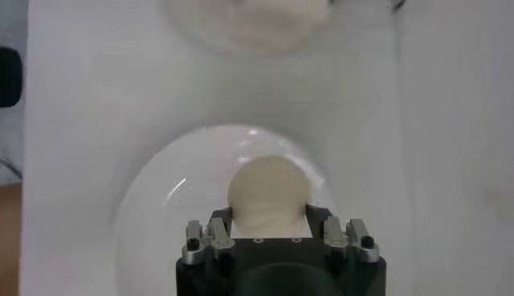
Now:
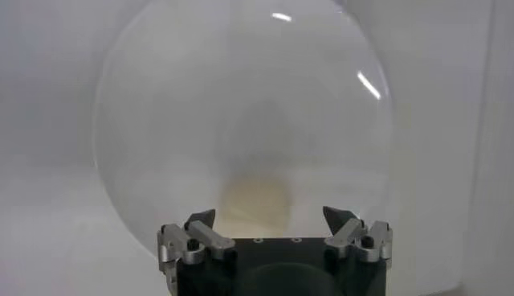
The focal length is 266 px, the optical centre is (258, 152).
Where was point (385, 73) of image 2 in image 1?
[327, 176]
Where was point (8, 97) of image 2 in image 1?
[50, 230]
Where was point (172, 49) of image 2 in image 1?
[168, 183]
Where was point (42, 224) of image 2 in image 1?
out of view
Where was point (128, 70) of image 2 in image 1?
[137, 203]
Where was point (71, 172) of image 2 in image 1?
[92, 281]
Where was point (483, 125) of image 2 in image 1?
[410, 204]
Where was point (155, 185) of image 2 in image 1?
[156, 285]
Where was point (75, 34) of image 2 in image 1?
[99, 180]
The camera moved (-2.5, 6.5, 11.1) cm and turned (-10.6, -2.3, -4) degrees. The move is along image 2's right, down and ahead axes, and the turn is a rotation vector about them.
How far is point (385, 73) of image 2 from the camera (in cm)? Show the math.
In image 1: (327, 176)
Lens distortion: small
Corrected for the turn = (327, 176) rotated by (10.6, 2.3, 4) degrees = (338, 132)
Parallax in y = 132 − 73 = 59 px
Pixels from centre = 132 − 152 = -20 px
Depth = (focal length × move down − pixels from centre × move ahead) / parallax = (266 × 6.5 − (-20) × 11.1) / 59 = (1729 − (-222)) / 59 = 1951 / 59 = 33.1 cm
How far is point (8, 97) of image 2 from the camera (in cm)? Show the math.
In image 1: (50, 230)
Lens distortion: small
Corrected for the turn = (50, 230) rotated by (10.6, 2.3, 4) degrees = (70, 164)
Parallax in y = 164 − 97 = 67 px
Pixels from centre = 164 − 152 = 12 px
Depth = (focal length × move down − pixels from centre × move ahead) / parallax = (266 × 6.5 − 12 × 11.1) / 67 = (1729 − 133.2) / 67 = 1595.8 / 67 = 23.8 cm
